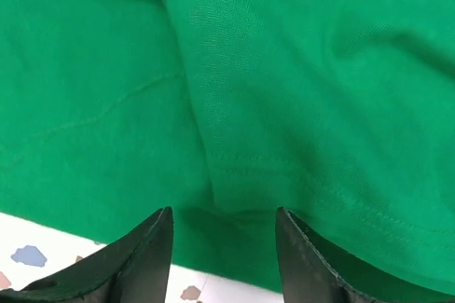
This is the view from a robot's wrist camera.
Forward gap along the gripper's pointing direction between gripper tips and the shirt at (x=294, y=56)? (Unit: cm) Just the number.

4.0

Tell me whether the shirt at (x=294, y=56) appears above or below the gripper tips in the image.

above

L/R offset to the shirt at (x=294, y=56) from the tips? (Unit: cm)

2.7 right

